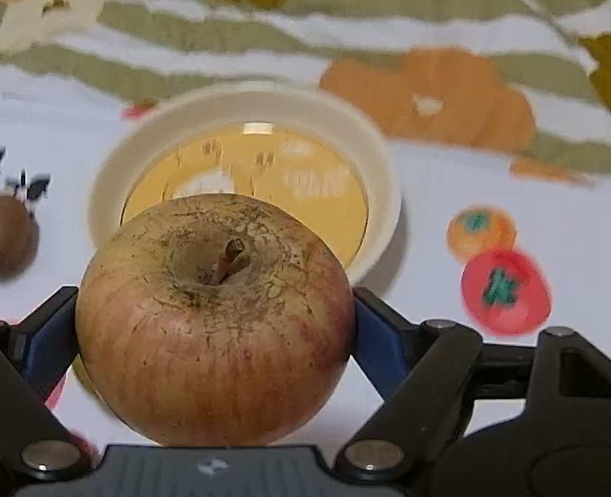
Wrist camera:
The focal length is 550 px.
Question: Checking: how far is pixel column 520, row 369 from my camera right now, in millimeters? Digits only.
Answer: 94

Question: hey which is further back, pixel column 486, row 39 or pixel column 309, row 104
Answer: pixel column 486, row 39

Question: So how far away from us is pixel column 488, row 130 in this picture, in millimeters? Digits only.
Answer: 641

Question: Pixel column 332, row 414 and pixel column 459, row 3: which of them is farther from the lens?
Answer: pixel column 459, row 3

